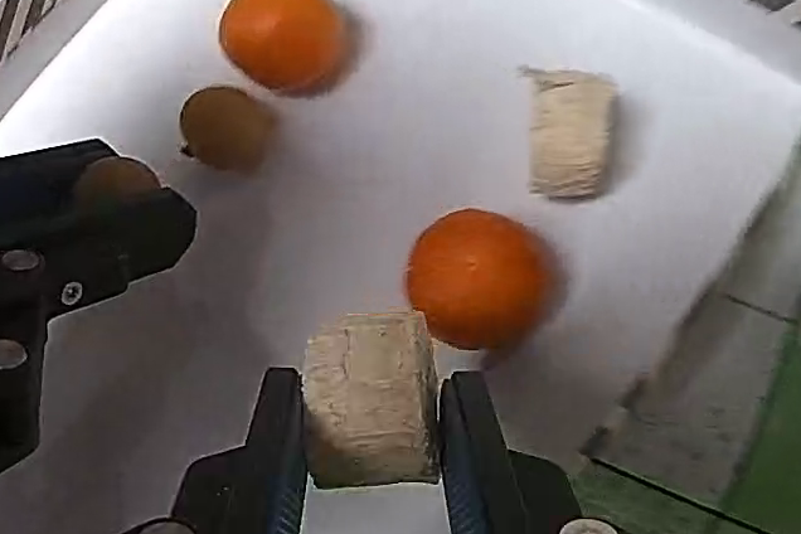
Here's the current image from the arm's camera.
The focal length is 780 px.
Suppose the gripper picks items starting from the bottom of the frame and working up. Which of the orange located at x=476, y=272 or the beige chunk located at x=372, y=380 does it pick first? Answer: The beige chunk.
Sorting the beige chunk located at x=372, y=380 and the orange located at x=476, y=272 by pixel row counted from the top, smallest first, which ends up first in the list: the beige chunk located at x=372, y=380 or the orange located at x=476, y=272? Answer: The orange.
